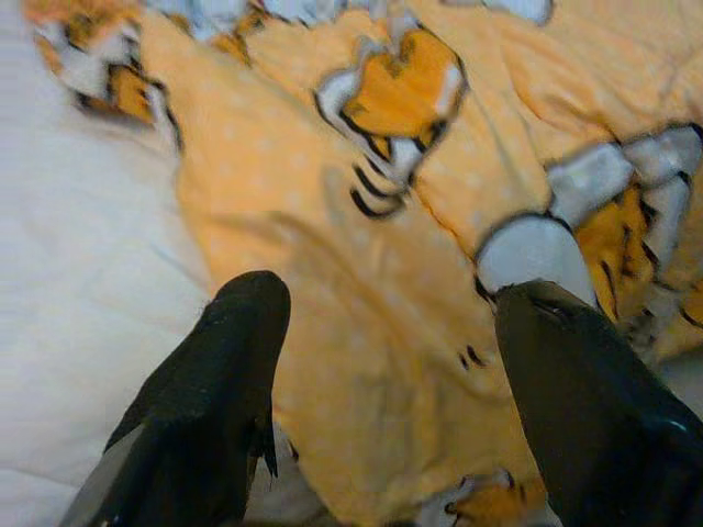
Q1. Depth reading at the point at [406, 209]?
A1. 30.5 centimeters.

Q2. Are the camera and the point at [218, 256] more than 46 centimeters apart? Return a boolean.
A2. False

Q3. How long would a straight line from the point at [88, 150] to the point at [191, 76] be?
A3. 15.4 centimeters.

